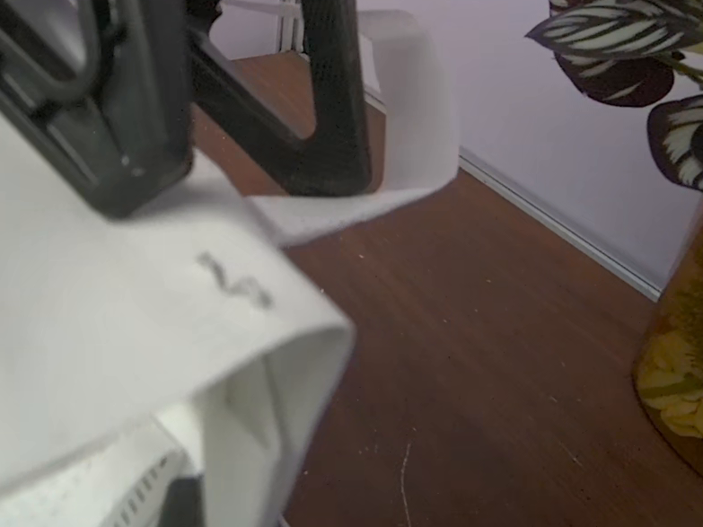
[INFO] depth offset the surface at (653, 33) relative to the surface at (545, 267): -30 centimeters
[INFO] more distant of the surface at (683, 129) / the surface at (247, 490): The surface at (683, 129)
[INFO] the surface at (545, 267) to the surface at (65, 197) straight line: 50 centimeters
